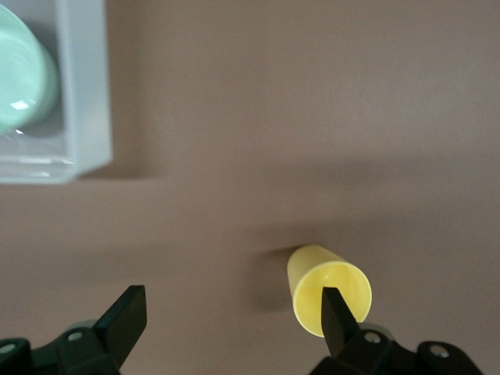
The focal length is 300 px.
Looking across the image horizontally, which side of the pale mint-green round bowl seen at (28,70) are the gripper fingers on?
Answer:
Right.
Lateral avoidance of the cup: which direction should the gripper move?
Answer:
Left.
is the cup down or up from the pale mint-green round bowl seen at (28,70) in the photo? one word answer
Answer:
Down.
